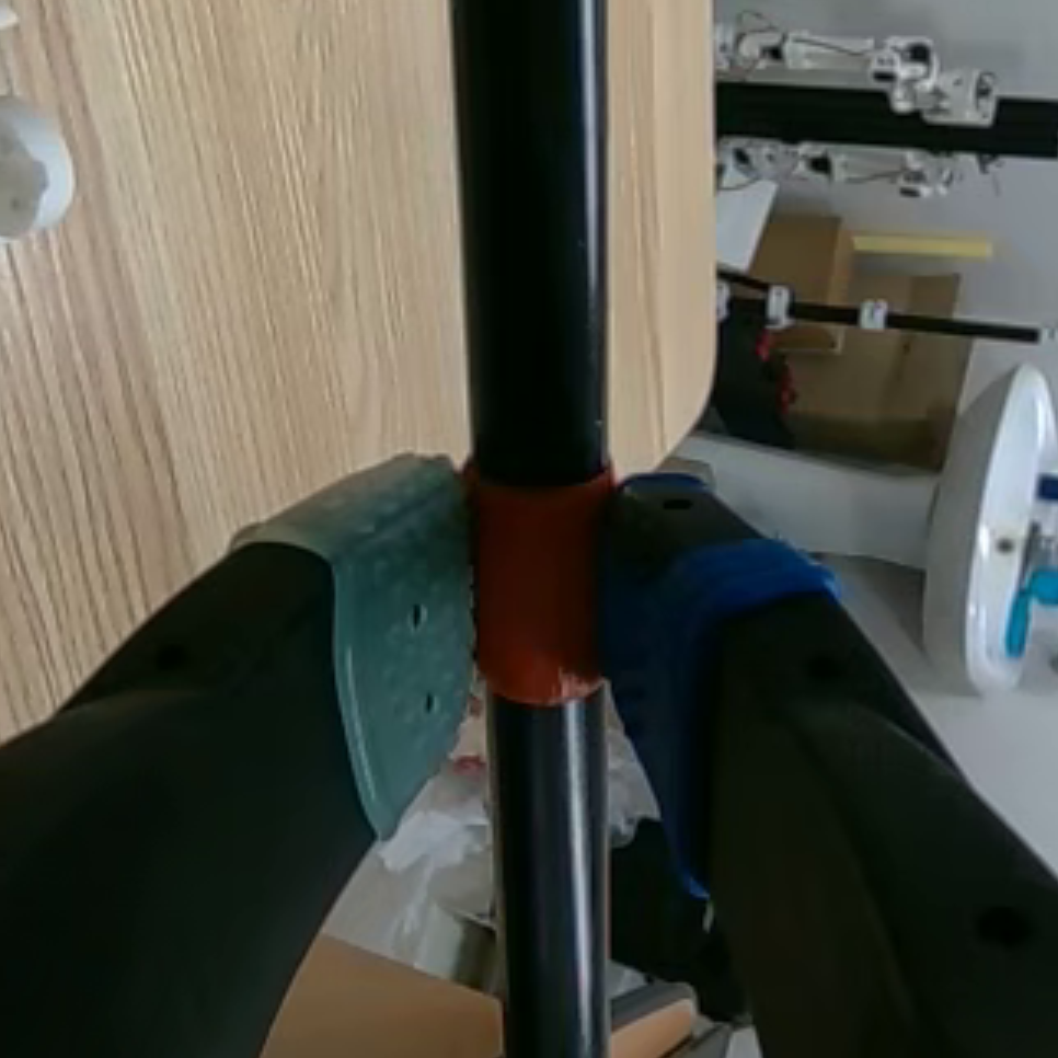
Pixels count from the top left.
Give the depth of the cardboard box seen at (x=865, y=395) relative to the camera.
248.8 centimetres
